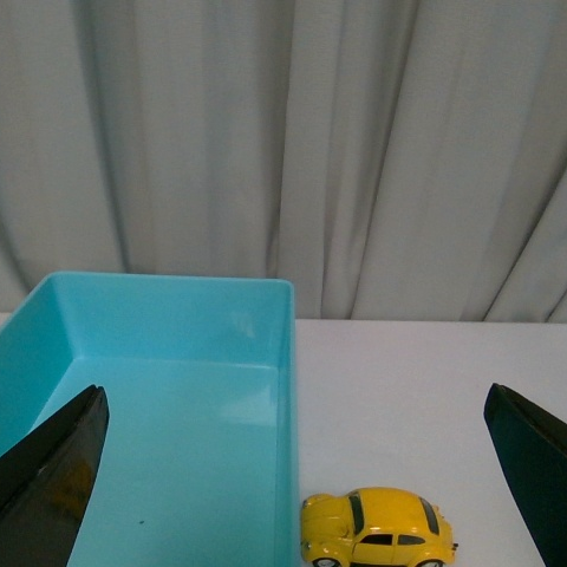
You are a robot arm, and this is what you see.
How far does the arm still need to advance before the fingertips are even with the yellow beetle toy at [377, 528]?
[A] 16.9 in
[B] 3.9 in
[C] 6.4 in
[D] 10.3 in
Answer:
[B]
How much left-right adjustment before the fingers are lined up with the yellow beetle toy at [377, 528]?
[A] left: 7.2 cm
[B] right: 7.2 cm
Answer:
[B]
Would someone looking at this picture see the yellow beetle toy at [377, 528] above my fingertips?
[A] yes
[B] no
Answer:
[B]
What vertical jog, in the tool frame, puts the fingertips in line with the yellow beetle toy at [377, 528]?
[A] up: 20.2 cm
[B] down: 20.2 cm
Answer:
[B]
